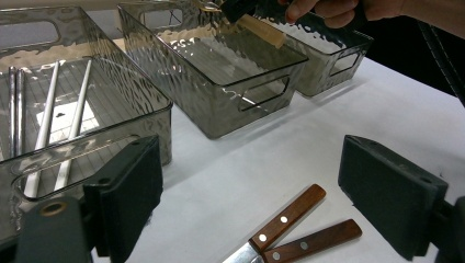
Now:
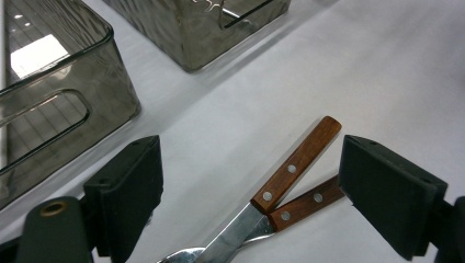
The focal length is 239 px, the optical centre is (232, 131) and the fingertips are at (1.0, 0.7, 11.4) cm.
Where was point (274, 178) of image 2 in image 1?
[269, 225]
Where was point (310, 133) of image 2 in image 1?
[300, 195]
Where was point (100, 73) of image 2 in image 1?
[156, 128]
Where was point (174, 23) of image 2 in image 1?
[208, 103]
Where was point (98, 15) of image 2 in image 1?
[164, 93]
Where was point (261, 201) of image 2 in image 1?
[257, 241]
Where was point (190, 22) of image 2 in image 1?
[218, 104]
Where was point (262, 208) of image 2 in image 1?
[258, 247]
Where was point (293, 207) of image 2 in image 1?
[283, 250]
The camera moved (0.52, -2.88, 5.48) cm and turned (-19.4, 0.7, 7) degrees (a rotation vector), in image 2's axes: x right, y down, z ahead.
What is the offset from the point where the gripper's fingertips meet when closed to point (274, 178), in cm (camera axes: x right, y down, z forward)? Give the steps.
In image 1: (269, 225)
Lens distortion: small
With the camera's turn undone = (269, 225) rotated by (19.4, -0.7, -7) degrees = (269, 135)
Shift in y = 135 - 178 = -43 px
Pixels from centre = 135 - 131 = 4 px
Depth = (focal length * move down - pixels from centre * move ahead) / shift = (239 * (-2.88) - 4 * 5.48) / (-43) = (-688.32 - 21.92) / (-43) = -710.24 / (-43) = 16.5 cm
Right of the camera = (x - centre x) * depth / focal length = (274 - 232) * 16.5 / 239 = 2.9 cm
Down from the camera = (y - centre y) * depth / focal length = (178 - 131) * 16.5 / 239 = 3.2 cm
Offset = (right, down, depth) - fingertips = (2.9, 3.2, 16.5) - (1.0, 0.7, 11.4) = (1.9, 2.5, 5.1) cm
Between the fingers? no
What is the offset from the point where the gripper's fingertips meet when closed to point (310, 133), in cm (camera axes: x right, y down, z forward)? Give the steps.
In image 1: (300, 195)
Lens distortion: small
With the camera's turn undone = (300, 195) rotated by (19.4, -0.7, -7) degrees = (297, 104)
Shift in y = 104 - 133 = -29 px
Pixels from centre = 104 - 131 = -27 px
Depth = (focal length * move down - pixels from centre * move ahead) / shift = (239 * (-2.88) - (-27) * 5.48) / (-29) = (-688.32 - (-147.96)) / (-29) = -540.36 / (-29) = 18.6 cm
Right of the camera = (x - centre x) * depth / focal length = (310 - 232) * 18.6 / 239 = 6.1 cm
Down from the camera = (y - centre y) * depth / focal length = (133 - 131) * 18.6 / 239 = 0.2 cm
Offset = (right, down, depth) - fingertips = (6.1, 0.2, 18.6) - (1.0, 0.7, 11.4) = (5.1, -0.5, 7.2) cm
Between the fingers? no
